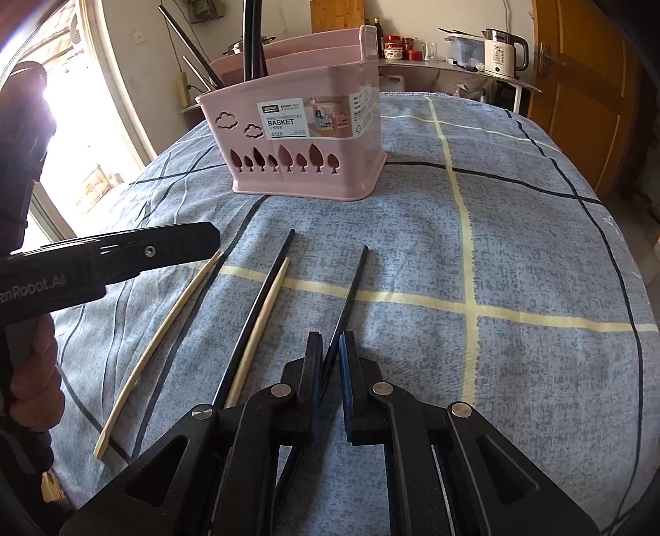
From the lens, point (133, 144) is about 91.0 centimetres away.
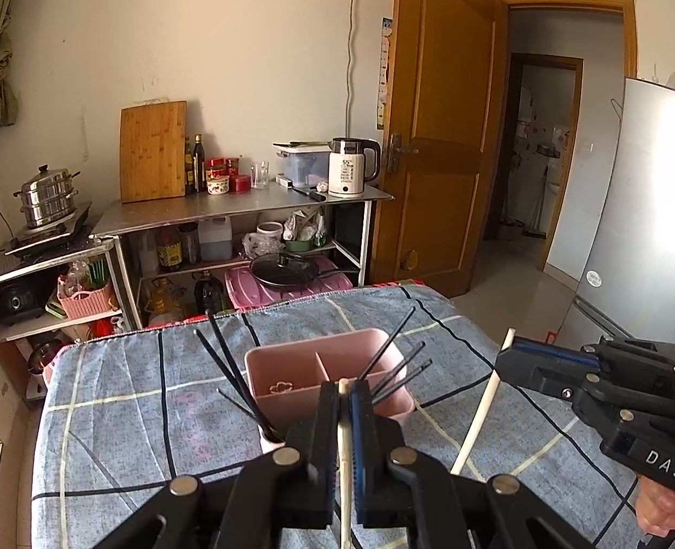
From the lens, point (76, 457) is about 27.6 centimetres away.
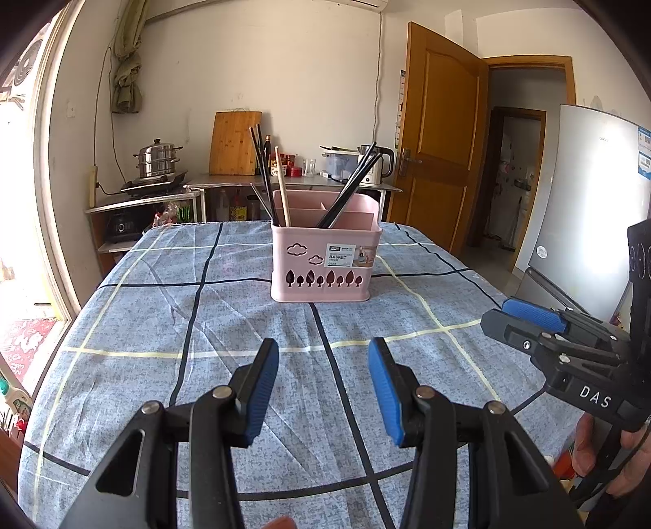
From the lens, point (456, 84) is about 114.6 centimetres away.
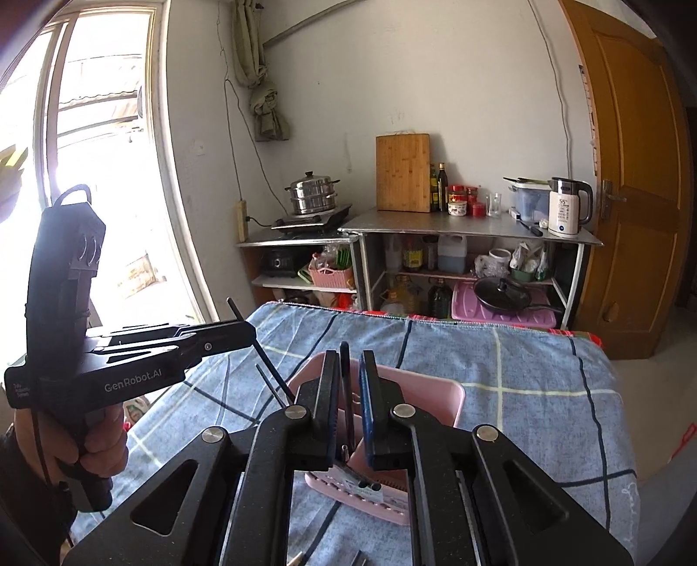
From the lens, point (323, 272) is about 131.7 centimetres away.
